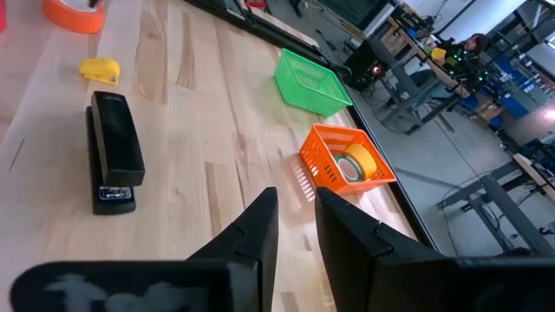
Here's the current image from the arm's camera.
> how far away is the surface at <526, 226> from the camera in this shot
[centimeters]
About 224.4 cm from the camera.
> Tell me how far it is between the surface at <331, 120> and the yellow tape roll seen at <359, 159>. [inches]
Best guess: 6.8 in.
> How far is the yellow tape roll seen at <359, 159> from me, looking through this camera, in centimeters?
47.0 cm from the camera.
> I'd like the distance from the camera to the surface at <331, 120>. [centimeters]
That's 61.9 cm.
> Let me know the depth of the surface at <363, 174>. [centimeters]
Around 46.6 cm.
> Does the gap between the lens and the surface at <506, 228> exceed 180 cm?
Yes
